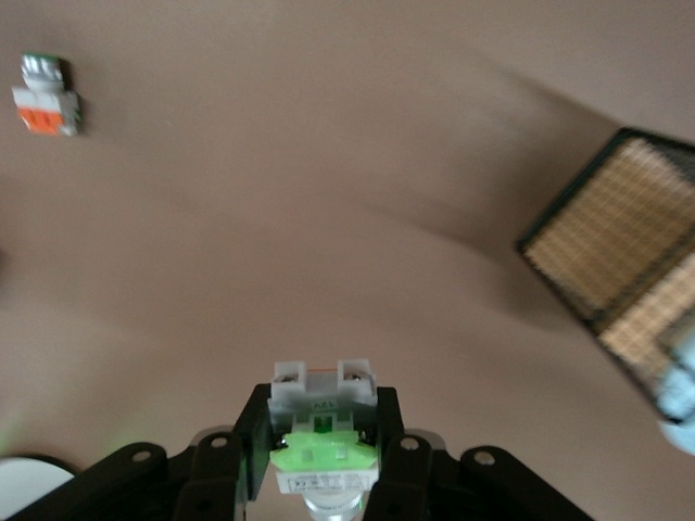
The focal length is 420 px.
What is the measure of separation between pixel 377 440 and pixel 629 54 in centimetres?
42.5

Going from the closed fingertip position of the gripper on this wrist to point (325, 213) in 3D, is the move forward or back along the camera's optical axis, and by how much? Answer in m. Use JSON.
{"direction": "forward", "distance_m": 0.279}

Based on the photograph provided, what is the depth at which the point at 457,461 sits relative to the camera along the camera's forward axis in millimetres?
116

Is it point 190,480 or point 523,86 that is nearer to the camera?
point 190,480

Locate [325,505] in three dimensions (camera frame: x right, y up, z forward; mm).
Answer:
(-10, -92, 161)

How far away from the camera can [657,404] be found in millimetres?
237

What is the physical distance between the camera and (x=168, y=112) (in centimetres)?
39.2

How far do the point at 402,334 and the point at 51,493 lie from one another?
1.462 feet

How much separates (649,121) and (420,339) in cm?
33.2

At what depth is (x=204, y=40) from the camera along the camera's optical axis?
0.365 m

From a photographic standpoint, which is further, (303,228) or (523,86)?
(303,228)

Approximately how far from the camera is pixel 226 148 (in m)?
0.408

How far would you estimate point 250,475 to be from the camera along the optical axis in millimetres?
124

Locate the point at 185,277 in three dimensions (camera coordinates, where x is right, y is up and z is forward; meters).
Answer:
(-0.187, -0.014, 0.475)

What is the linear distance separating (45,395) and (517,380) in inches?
24.80

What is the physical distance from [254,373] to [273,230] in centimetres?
20.5

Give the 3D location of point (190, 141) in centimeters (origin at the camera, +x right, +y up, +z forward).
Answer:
(-15.5, 11.9, 40.5)

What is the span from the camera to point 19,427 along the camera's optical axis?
1.903 ft

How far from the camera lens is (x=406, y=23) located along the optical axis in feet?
1.193

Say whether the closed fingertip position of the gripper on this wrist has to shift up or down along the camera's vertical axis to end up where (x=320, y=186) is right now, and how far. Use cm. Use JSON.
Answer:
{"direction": "up", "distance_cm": 14.3}

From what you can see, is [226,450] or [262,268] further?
[262,268]

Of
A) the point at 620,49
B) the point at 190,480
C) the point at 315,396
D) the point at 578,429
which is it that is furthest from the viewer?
the point at 578,429

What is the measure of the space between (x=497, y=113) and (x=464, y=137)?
3.7 centimetres

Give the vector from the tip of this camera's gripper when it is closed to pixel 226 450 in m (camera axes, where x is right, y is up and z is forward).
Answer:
(-0.023, 0.012, -0.051)

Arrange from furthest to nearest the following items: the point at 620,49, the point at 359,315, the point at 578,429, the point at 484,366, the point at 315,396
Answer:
the point at 578,429 > the point at 484,366 > the point at 359,315 > the point at 620,49 > the point at 315,396

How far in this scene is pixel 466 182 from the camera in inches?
17.04

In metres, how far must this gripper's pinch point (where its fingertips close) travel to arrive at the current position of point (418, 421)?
0.470
